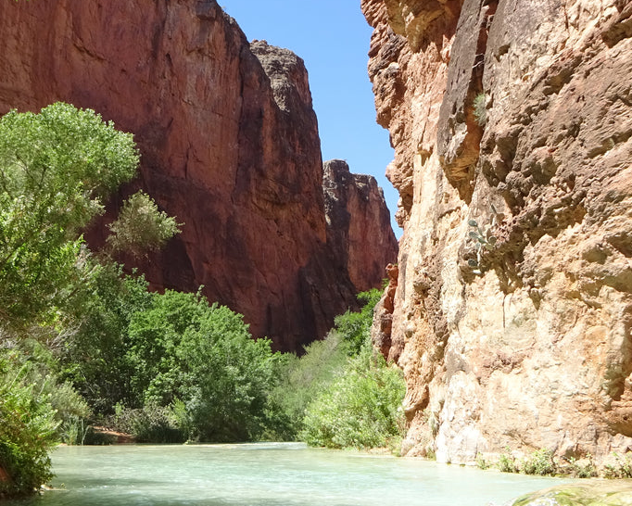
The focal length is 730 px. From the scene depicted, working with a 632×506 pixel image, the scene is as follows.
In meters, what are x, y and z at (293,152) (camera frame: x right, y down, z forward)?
(-1.71, -7.40, 54.17)

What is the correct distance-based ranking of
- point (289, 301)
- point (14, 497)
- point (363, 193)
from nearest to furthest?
point (14, 497), point (289, 301), point (363, 193)

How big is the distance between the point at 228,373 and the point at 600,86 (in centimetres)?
1957

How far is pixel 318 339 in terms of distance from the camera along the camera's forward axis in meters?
51.6

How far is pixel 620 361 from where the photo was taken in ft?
29.5

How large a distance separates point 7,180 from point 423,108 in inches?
511

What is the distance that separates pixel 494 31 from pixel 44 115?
679 inches

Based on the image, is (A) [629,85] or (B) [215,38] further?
(B) [215,38]

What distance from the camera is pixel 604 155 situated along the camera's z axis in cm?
938

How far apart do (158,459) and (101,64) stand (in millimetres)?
32242

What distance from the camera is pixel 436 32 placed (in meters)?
17.6

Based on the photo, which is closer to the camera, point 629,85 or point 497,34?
point 629,85

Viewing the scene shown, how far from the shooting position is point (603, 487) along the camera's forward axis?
15.4 ft

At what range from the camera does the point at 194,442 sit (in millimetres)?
25603

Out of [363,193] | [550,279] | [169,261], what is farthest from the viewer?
[363,193]

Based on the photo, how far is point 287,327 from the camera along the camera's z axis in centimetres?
5046

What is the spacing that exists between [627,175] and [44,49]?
1424 inches

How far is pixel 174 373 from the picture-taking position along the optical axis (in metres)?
26.7

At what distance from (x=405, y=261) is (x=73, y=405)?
10580mm

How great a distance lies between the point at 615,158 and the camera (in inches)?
362

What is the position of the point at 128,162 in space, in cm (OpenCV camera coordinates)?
(-736, -354, 2838)

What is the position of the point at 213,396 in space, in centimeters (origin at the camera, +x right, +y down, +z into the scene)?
(-374, 522, 2642)
